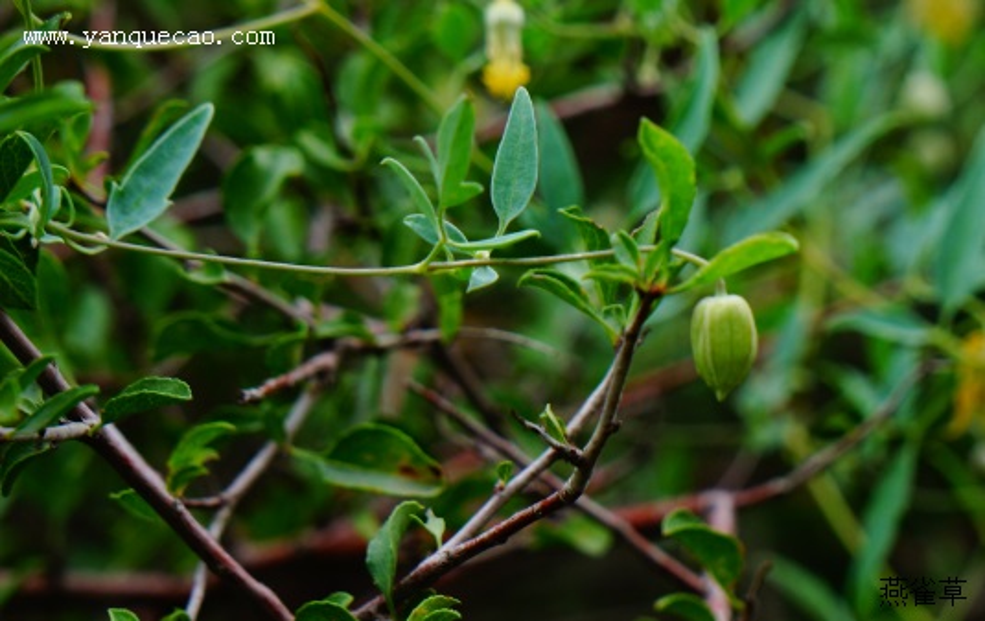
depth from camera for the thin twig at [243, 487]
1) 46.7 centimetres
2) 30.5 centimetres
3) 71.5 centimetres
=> 2
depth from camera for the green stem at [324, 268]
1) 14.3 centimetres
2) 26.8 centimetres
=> 2
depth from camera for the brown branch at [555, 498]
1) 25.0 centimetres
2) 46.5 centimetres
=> 1
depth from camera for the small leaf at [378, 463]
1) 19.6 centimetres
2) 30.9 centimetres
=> 2
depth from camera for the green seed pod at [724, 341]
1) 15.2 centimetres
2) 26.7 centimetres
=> 2
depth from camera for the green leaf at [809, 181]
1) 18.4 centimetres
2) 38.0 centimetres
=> 2
